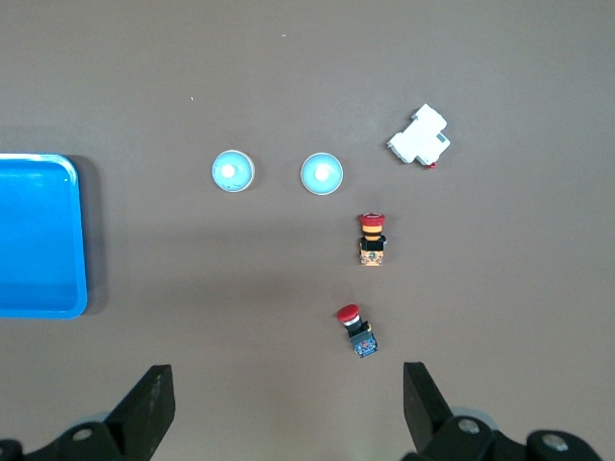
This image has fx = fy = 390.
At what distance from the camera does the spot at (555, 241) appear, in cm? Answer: 59.7 cm
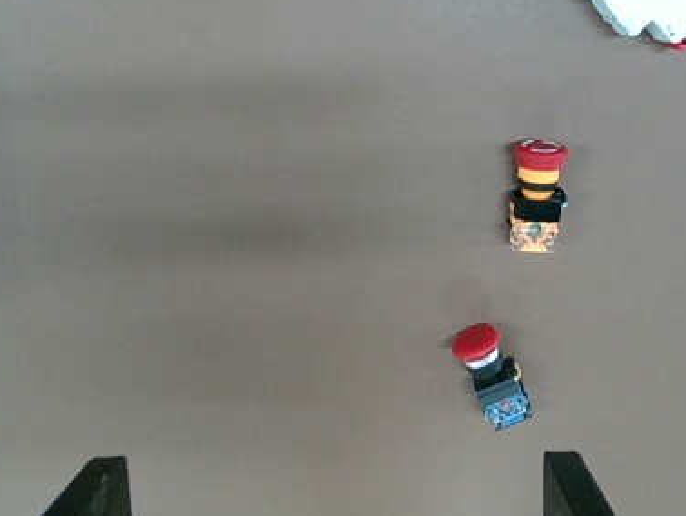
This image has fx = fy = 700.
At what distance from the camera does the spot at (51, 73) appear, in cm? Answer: 51.6 cm
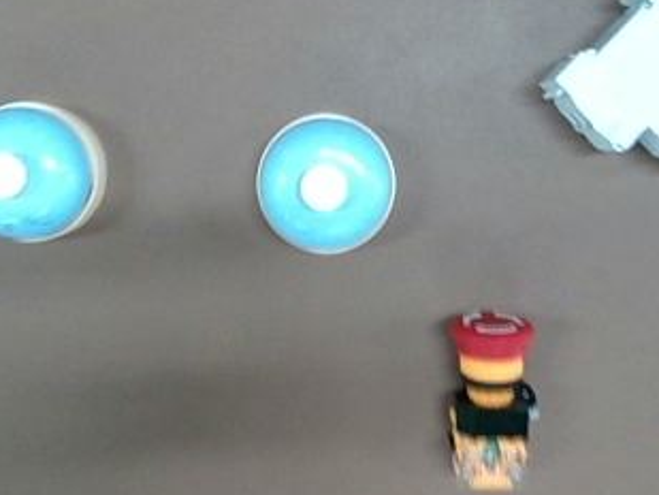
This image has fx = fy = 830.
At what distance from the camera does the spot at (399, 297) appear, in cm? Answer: 39.4 cm
